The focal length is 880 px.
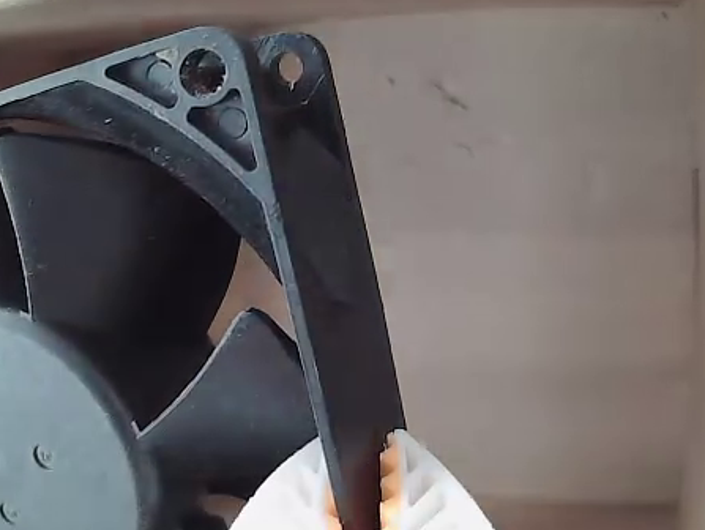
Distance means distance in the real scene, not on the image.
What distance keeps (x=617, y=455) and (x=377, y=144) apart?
9.6 centimetres

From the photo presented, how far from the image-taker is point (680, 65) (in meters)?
0.182

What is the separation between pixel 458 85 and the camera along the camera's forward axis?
19.9cm

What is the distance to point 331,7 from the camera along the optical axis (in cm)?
18.2

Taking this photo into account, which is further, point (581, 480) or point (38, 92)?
point (581, 480)

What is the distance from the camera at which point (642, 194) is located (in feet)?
0.627

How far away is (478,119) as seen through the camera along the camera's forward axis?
19.9 cm

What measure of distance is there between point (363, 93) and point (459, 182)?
31 mm

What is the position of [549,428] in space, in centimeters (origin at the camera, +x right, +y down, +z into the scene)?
(4.8, 4.0, 20.7)

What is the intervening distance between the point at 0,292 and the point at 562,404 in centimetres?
13.3

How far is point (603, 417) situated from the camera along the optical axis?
0.202 metres

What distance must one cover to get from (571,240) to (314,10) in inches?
3.12

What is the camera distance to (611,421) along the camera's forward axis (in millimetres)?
201

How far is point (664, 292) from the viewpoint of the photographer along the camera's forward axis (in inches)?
7.58

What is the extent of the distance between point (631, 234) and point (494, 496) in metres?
0.075

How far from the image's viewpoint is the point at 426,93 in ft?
0.663

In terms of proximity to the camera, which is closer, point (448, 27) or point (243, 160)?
point (243, 160)

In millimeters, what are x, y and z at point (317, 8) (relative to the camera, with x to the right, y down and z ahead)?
(-8, -57, 184)

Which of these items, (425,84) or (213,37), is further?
(425,84)

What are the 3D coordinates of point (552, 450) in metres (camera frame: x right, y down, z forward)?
(0.050, 0.046, 0.207)
